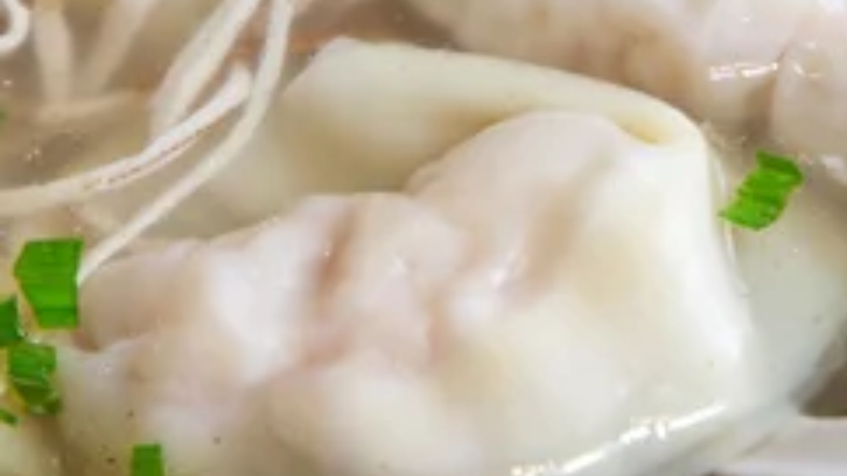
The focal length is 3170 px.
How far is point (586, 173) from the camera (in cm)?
33.6
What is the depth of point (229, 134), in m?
0.363
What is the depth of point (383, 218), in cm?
33.7
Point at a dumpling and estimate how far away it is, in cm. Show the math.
Pixel: (439, 316)
Endpoints: (68, 379), (831, 295)
Span in pixels = sqrt((831 - 68)**2 + (379 - 295)**2) = 768 px
Real span ~ 8.0 cm
Depth = focal length * real span / span in pixels = 3170 * 8.0 / 768 = 33.0 cm
